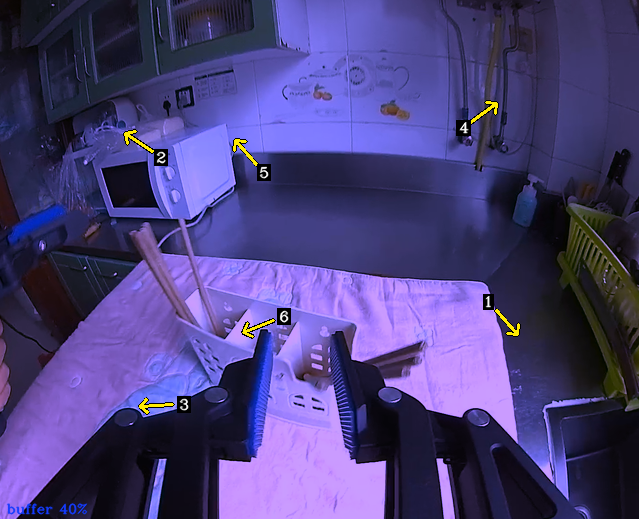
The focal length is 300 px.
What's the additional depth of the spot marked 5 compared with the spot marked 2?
26.0 cm

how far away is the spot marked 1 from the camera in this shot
44.3 cm

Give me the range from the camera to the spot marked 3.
33.7 cm

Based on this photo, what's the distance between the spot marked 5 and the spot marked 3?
97.8 cm

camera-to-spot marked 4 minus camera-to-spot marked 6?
42.4 cm

